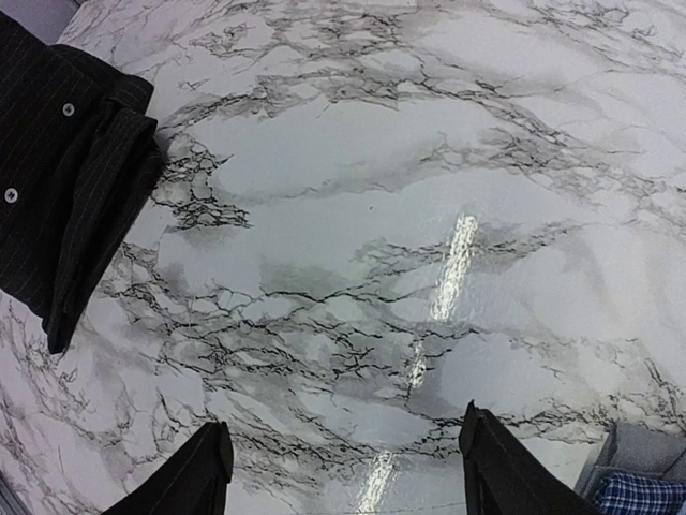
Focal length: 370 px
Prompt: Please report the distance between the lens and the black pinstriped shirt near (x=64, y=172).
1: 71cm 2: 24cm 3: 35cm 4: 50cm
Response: 2

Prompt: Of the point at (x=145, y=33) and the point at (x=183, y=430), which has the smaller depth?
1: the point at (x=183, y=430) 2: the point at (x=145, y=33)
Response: 1

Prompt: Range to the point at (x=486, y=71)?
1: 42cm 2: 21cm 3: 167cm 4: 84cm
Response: 2

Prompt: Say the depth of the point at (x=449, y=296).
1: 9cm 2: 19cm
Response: 2

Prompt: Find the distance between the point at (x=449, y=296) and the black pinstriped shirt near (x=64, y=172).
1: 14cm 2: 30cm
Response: 2

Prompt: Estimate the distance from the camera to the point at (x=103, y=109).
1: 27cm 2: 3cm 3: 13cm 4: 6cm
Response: 1

